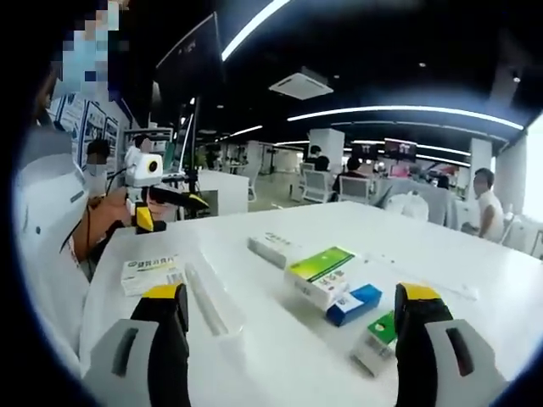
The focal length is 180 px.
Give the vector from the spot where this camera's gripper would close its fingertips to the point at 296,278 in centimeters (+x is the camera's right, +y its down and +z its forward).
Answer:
(-0.1, 3.6, 9.2)

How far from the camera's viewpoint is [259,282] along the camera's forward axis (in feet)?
0.926

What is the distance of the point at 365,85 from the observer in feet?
8.394

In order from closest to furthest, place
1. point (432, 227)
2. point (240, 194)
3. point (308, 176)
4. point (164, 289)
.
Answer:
1. point (164, 289)
2. point (432, 227)
3. point (240, 194)
4. point (308, 176)

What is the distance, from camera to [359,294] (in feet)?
0.708

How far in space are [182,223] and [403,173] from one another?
348.1cm

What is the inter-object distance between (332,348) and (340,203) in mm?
911

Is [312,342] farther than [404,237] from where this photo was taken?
No

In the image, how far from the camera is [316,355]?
5.81 inches

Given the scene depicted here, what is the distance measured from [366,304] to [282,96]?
4.265m

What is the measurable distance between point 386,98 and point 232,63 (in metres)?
3.021

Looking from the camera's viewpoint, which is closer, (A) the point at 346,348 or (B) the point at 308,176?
(A) the point at 346,348

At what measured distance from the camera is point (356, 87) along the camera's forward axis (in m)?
2.740

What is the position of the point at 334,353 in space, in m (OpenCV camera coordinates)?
(0.053, 0.166, 0.150)

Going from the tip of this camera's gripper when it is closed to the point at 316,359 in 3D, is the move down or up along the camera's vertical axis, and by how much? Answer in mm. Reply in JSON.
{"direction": "down", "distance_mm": 110}

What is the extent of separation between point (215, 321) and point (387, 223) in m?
0.704

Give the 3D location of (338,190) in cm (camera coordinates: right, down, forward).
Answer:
(78.3, -26.2, 270.9)

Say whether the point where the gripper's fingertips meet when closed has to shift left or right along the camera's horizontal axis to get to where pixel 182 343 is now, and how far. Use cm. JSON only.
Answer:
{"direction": "left", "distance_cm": 6.0}

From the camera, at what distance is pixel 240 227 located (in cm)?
52.7

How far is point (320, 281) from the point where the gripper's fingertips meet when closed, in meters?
0.089

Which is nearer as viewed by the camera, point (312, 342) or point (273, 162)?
point (312, 342)

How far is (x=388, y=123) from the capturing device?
3.956m

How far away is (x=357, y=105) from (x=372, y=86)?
910 millimetres

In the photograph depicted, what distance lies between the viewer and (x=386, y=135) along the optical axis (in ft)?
13.744

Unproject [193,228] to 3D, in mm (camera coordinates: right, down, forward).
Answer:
(-281, 63, 483)

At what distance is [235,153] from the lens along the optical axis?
4900mm

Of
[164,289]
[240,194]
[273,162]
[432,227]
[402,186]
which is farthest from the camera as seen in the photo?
[273,162]
